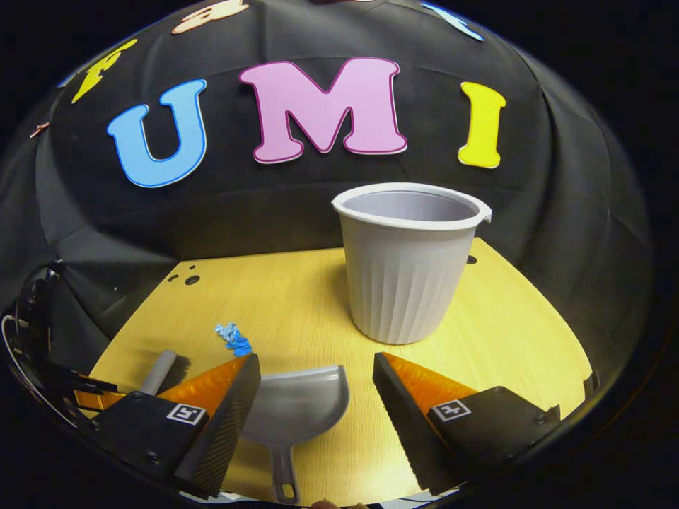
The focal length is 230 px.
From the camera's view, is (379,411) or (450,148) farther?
(450,148)

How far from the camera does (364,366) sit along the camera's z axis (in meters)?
0.32

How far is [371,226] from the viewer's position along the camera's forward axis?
0.859ft

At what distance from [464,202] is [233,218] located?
561 millimetres

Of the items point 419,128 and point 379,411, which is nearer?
point 379,411

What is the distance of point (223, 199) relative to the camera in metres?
0.53

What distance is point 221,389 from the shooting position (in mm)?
85

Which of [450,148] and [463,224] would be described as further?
[450,148]

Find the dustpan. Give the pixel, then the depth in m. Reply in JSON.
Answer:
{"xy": [297, 406], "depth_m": 0.251}

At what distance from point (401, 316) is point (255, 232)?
0.48 metres

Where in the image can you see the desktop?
(515, 332)

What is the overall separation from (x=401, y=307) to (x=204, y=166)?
0.57 metres

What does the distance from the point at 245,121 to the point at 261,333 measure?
21.30 inches

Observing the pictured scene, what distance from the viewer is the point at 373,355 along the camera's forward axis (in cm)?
34.3

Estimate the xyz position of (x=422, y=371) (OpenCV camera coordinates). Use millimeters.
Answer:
(51, 76, 110)

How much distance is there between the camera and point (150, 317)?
41.8cm

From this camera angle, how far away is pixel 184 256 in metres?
0.64

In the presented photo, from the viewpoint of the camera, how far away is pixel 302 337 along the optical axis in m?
0.39

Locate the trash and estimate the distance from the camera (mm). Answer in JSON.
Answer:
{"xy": [233, 338], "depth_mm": 362}

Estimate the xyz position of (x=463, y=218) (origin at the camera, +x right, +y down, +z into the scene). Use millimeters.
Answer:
(207, -68, 330)

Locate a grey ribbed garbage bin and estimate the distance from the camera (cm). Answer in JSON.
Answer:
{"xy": [409, 265], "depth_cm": 26.5}
